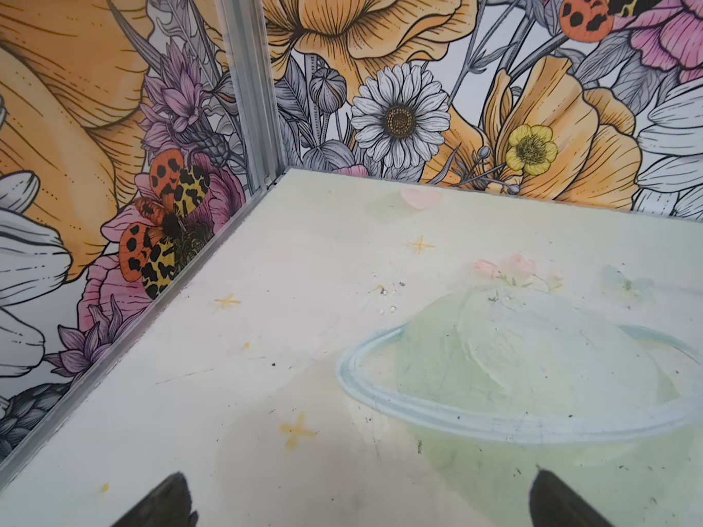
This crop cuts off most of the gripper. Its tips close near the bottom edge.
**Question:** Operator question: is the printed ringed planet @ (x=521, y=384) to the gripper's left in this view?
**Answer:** no

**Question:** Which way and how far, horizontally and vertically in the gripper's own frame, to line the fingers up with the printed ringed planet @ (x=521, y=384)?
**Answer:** right by 11.7 centimetres and down by 7.7 centimetres

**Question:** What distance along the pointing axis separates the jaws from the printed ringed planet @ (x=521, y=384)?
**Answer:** 13.5 centimetres

